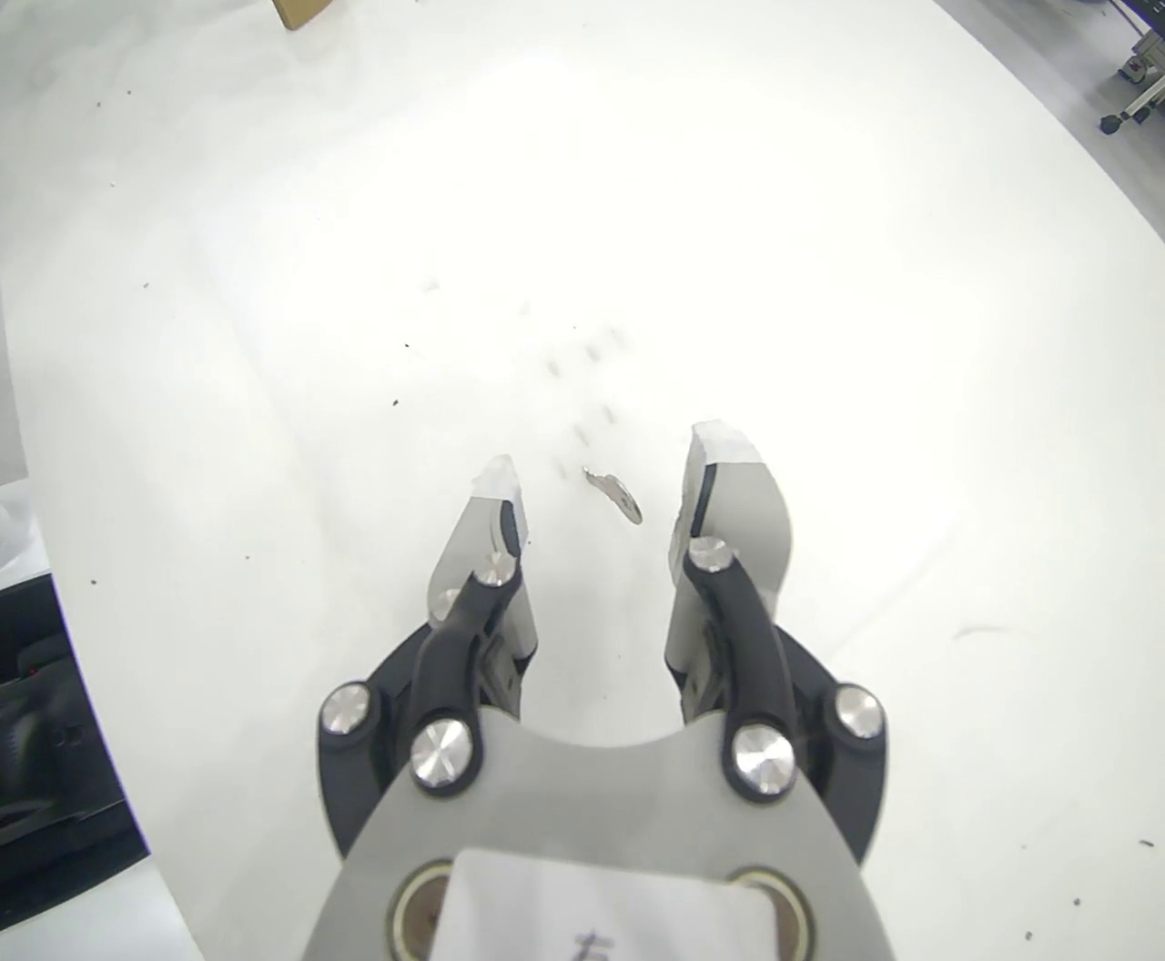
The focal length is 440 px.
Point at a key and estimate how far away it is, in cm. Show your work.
Location: (614, 495)
Edge pixels: (594, 472), (643, 517)
Span in pixels = sqrt((643 - 594)^2 + (517 - 472)^2) = 67 px
Physical span: about 2.5 cm
Depth = focal length * physical span / span in pixels = 440 * 2.5 / 67 = 16.4 cm
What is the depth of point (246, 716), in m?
0.141
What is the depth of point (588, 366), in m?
0.182
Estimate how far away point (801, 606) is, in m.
0.162
